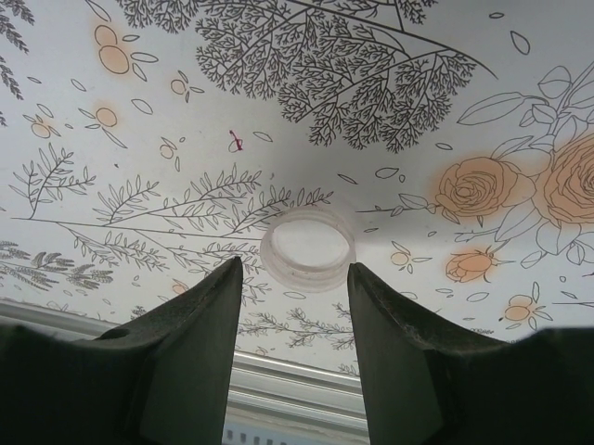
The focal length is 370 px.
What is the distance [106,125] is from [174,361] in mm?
117

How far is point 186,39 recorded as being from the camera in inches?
4.86

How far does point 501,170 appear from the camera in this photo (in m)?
0.13

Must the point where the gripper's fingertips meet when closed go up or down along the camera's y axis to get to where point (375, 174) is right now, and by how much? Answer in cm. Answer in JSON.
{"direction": "up", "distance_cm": 3.7}

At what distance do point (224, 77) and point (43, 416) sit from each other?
115 millimetres

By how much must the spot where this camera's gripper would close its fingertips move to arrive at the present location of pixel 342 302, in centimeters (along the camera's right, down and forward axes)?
(2.4, 2.2, 3.6)

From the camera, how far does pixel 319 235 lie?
0.534 ft

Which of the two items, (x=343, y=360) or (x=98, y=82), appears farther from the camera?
(x=343, y=360)

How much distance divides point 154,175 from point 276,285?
0.257 feet

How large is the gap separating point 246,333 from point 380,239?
0.10 m

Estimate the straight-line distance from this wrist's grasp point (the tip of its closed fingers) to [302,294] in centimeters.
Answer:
4.2

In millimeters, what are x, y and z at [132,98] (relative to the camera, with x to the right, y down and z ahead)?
(-64, -47, 139)

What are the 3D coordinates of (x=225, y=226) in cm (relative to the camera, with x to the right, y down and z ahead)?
(-3.4, 0.3, 16.9)

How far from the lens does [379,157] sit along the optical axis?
0.14 m

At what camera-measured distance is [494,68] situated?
0.373ft

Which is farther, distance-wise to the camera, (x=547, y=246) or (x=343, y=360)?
(x=343, y=360)

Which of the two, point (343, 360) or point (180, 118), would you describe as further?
point (343, 360)

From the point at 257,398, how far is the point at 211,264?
0.13m

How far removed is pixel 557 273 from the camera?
15.5cm

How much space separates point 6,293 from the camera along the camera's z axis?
0.23m

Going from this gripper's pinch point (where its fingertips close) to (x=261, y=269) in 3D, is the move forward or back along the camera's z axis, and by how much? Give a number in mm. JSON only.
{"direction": "forward", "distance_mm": 32}

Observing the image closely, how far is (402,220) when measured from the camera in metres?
0.15

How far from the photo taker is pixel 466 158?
132 mm

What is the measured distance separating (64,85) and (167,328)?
0.12 meters

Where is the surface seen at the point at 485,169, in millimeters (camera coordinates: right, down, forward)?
(69, -19, 133)

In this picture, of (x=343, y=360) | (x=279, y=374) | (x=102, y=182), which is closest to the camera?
(x=102, y=182)

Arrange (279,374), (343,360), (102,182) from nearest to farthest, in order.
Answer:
(102,182) → (343,360) → (279,374)
